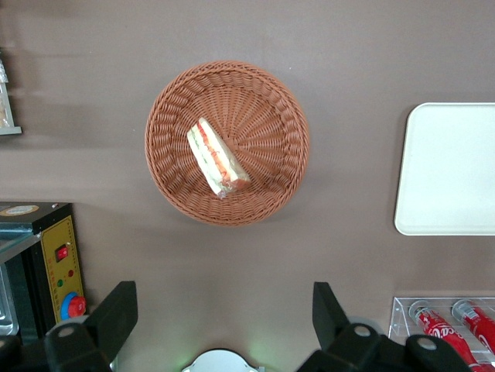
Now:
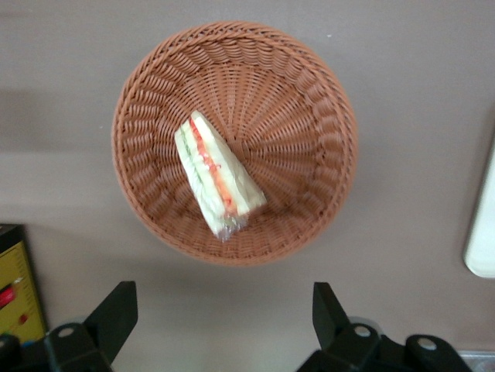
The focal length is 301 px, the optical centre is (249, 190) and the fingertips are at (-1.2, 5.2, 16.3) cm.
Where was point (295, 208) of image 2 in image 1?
[270, 185]
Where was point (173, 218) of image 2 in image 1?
[185, 193]
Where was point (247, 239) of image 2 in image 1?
[237, 207]
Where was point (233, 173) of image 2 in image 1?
[228, 157]
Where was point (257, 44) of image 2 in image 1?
[242, 74]
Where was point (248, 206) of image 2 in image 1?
[237, 176]
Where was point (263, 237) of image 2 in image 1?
[248, 206]
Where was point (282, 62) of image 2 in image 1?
[259, 85]
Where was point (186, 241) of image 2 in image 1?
[194, 209]
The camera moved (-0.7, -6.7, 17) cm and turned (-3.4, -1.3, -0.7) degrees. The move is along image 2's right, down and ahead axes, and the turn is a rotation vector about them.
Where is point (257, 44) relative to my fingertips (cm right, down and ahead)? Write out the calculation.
In image 1: (242, 74)
Lens distortion: small
Corrected for the turn = (242, 74) rotated by (3.4, 1.3, 0.7) degrees = (250, 53)
Disparity in y = 53 − 44 = 9 px, too small to triangulate
Estimated depth ≈ 32.7 cm
Right of the camera = (x − centre x) × depth / focal length = (257 − 249) × 32.7 / 301 = 0.9 cm
Down from the camera = (y − centre y) × depth / focal length = (44 − 190) × 32.7 / 301 = -15.9 cm
From the fingertips = (right, down, depth) − fingertips = (0.9, -15.9, 32.7) − (-1.2, 5.2, 16.3) = (2.1, -21.1, 16.4) cm
Between the fingers? no
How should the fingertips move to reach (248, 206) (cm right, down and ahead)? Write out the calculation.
In image 1: (237, 176)
Lens distortion: small
Corrected for the turn = (237, 176) rotated by (3.4, 1.3, 0.7) degrees = (244, 158)
Disparity in y = 158 − 206 = -48 px
Pixels from centre = 158 − 190 = -32 px
Depth = (focal length × move down − pixels from centre × move ahead) / disparity = (301 × (-6.7) − (-32) × 17) / (-48) = (-2016.7 − (-544)) / (-48) = -1472.7 / (-48) = 30.7 cm
Right of the camera = (x − centre x) × depth / focal length = (248 − 249) × 30.7 / 301 = -0.1 cm
Down from the camera = (y − centre y) × depth / focal length = (206 − 190) × 30.7 / 301 = 1.6 cm
From the fingertips = (right, down, depth) − fingertips = (-0.1, 1.6, 30.7) − (-1.2, 5.2, 16.3) = (1.1, -3.6, 14.4) cm
Between the fingers? no
